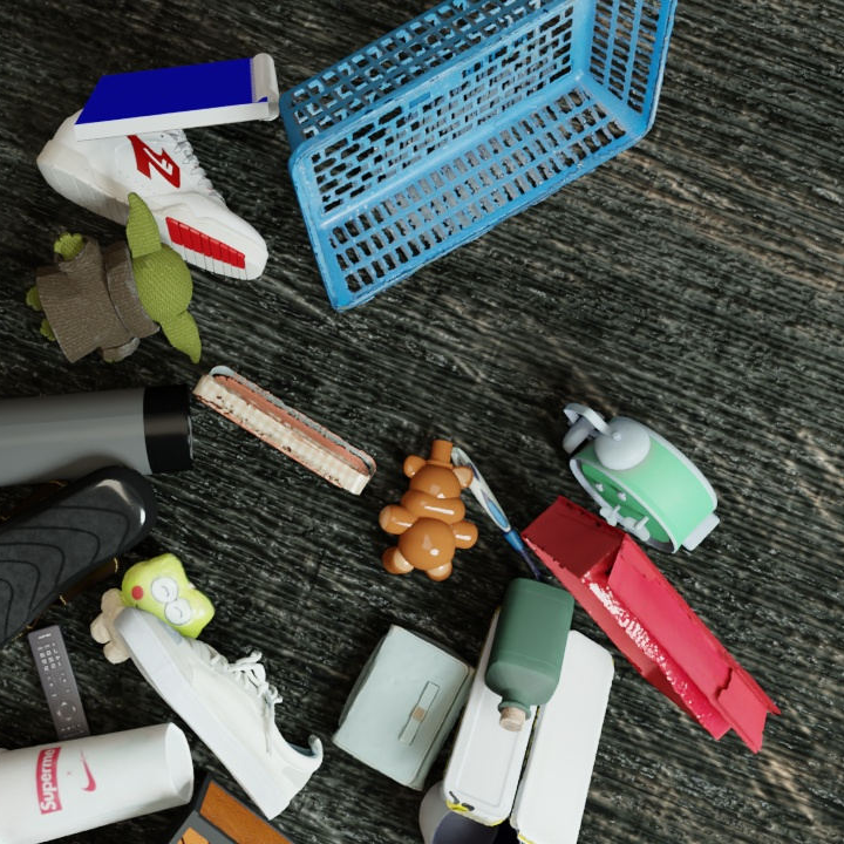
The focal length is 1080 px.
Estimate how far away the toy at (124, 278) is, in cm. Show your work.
Edge pixels: (25, 296), (192, 295)
Physical span across the view ~ 15.7 cm
Span in pixels = sqrt((192 - 25)**2 + (296 - 295)**2) = 167 px
Depth = focal length * physical span / span in pixels = 1080 * 15.7 / 167 = 101.5 cm
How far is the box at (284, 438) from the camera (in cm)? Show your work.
Edge pixels: (201, 377), (369, 480)
Physical span across the view ~ 18.6 cm
Span in pixels = sqrt((369 - 201)**2 + (480 - 377)**2) = 197 px
Depth = focal length * physical span / span in pixels = 1080 * 18.6 / 197 = 102.0 cm
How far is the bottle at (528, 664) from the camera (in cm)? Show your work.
Edge pixels: (543, 583), (508, 730)
Physical span across the view ~ 13.3 cm
Span in pixels = sqrt((543 - 508)**2 + (730 - 583)**2) = 151 px
Depth = focal length * physical span / span in pixels = 1080 * 13.3 / 151 = 95.1 cm
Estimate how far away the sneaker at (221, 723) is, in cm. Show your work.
Edge pixels: (124, 607), (293, 797)
Physical span across the view ~ 23.2 cm
Span in pixels = sqrt((293 - 124)**2 + (797 - 607)**2) = 254 px
Depth = focal length * physical span / span in pixels = 1080 * 23.2 / 254 = 98.6 cm
